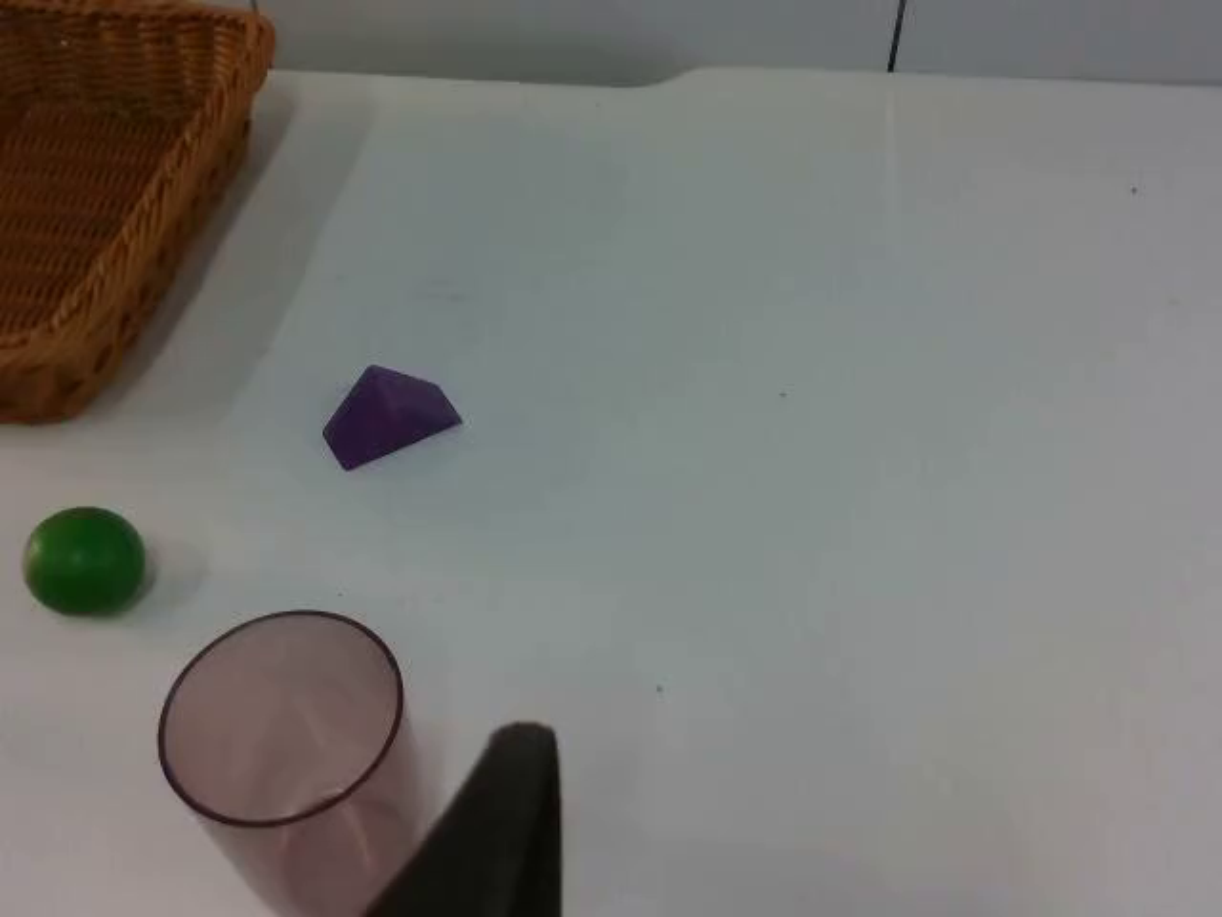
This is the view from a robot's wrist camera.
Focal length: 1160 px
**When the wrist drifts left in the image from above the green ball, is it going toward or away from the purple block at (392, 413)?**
Away from

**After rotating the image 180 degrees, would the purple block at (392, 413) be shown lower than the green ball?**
Yes

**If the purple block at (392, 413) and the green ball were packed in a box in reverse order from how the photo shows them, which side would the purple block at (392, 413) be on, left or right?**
Left

